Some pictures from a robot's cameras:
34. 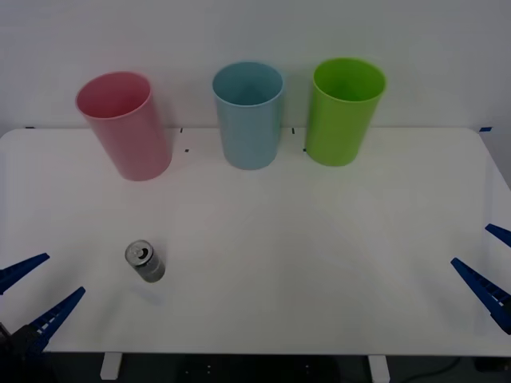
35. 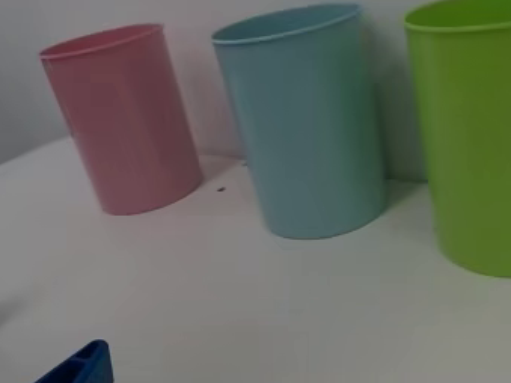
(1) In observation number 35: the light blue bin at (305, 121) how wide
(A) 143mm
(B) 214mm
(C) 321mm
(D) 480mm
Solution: (A)
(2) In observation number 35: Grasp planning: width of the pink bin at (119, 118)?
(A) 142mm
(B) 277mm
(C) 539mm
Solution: (A)
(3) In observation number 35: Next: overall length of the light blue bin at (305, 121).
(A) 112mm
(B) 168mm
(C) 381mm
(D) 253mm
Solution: (D)
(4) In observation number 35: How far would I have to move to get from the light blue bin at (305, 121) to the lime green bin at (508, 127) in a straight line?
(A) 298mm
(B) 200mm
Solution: (B)
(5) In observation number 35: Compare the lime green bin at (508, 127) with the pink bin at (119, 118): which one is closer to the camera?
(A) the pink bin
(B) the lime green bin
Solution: (B)
